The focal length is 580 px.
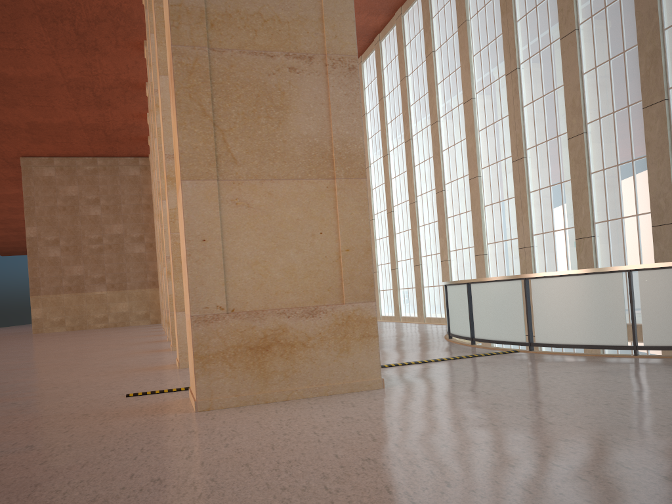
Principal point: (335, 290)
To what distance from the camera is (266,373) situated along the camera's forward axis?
9123 mm

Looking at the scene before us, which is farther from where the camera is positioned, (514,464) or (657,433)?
(657,433)

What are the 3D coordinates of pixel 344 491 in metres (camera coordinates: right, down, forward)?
(0.07, 1.65, 4.74)

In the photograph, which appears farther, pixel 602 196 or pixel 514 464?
pixel 602 196

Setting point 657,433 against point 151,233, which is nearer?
point 657,433

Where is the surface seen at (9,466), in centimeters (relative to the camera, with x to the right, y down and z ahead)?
(-356, 193, 633)

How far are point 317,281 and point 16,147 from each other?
54.3 m

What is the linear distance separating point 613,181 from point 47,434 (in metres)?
17.6

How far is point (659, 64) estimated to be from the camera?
16.5 m

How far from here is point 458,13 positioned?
26.6 meters

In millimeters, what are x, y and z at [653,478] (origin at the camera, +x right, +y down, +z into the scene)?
(2477, 1470, 4524)

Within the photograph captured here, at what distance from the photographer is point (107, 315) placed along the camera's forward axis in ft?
193

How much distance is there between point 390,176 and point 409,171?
2860mm

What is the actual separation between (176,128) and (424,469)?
6505 millimetres

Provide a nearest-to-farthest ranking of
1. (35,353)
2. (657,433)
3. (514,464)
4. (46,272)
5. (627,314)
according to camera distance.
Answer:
(514,464), (657,433), (627,314), (35,353), (46,272)

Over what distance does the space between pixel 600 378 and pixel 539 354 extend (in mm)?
3586

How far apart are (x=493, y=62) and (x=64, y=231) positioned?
156 feet

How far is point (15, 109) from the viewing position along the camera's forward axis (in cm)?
4371

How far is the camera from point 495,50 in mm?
24227

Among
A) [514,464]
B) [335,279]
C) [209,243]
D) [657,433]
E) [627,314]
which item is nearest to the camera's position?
[514,464]

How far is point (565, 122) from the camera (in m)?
20.5

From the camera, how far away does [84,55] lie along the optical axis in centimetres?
3545

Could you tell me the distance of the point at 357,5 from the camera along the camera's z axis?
31.8 meters
